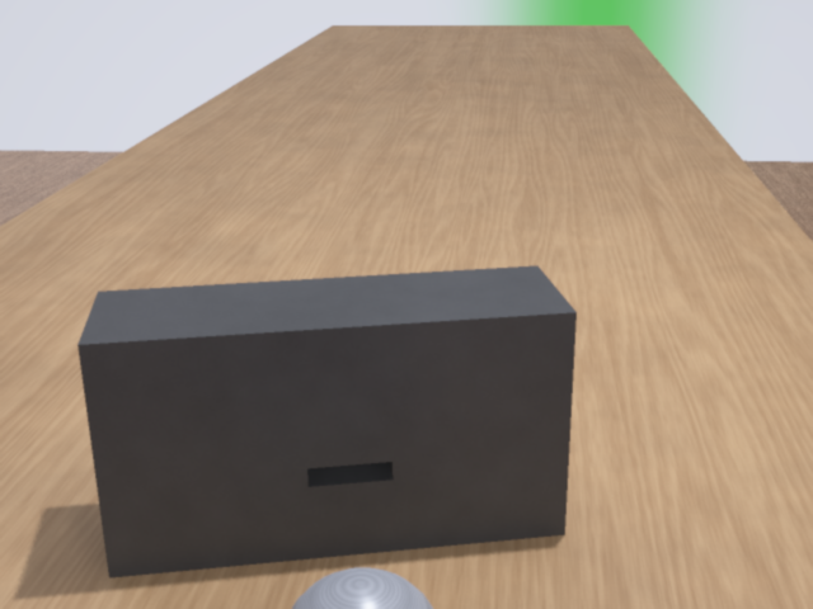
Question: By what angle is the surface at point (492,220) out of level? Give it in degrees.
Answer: 0 degrees.

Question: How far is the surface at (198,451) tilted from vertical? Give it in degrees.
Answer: 0 degrees.

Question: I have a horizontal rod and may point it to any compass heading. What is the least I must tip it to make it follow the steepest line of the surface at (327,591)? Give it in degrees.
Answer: 23 degrees.

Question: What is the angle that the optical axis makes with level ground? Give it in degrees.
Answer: 21 degrees.

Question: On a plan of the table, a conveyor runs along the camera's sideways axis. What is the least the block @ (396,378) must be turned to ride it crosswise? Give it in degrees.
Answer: 82 degrees.

